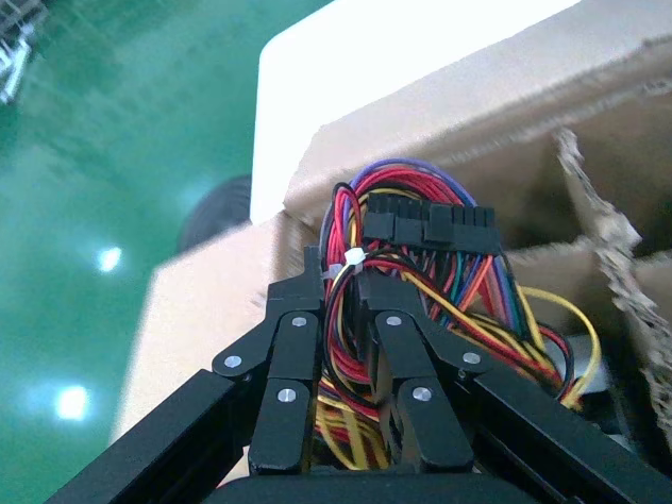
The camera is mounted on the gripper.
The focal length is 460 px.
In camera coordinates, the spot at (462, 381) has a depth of 11cm.
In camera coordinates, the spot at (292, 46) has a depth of 88cm.
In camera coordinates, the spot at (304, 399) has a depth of 9cm.
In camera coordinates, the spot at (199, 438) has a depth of 9cm.
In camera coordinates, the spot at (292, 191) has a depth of 29cm.
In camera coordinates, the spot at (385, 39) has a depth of 75cm.
